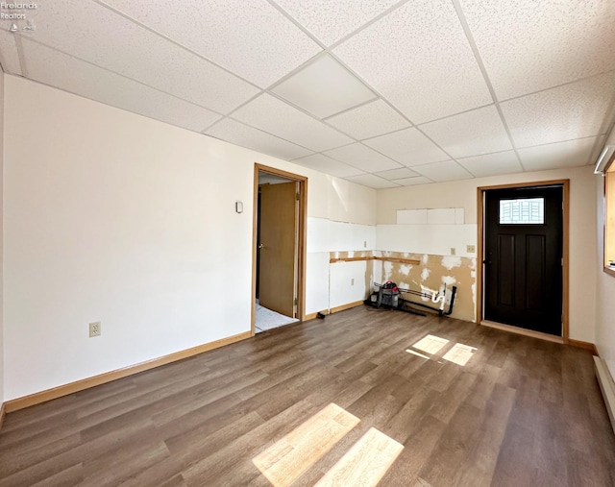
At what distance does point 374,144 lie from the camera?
2.92 m

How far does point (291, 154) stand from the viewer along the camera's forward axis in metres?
3.34

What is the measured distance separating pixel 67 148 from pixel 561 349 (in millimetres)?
5459

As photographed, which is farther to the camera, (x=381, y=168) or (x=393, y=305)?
(x=393, y=305)

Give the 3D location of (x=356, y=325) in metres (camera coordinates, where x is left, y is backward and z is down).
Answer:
(-0.73, -3.88, 1.20)

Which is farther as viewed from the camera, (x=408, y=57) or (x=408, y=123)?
(x=408, y=123)

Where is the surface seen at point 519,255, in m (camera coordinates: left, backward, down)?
(-3.14, -3.91, 0.17)

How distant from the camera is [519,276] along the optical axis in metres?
3.92

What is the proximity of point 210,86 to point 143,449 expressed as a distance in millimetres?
2391

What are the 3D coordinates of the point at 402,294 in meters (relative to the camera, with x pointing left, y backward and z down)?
(-1.78, -4.96, 0.96)

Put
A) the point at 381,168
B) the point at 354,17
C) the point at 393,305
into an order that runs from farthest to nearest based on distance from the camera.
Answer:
the point at 393,305 > the point at 381,168 > the point at 354,17

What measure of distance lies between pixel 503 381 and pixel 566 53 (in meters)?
2.53

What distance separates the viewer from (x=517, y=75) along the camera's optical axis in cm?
164

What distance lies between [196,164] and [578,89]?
315 centimetres

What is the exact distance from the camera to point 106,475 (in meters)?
1.39

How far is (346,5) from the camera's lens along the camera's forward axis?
3.96 ft

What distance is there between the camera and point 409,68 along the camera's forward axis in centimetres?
162

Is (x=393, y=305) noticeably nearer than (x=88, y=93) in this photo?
No

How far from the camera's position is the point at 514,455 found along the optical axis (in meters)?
1.58

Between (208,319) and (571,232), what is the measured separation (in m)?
4.63

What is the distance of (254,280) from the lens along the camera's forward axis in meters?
3.36

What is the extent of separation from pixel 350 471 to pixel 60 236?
2.56 metres

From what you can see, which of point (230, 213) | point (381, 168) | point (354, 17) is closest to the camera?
point (354, 17)
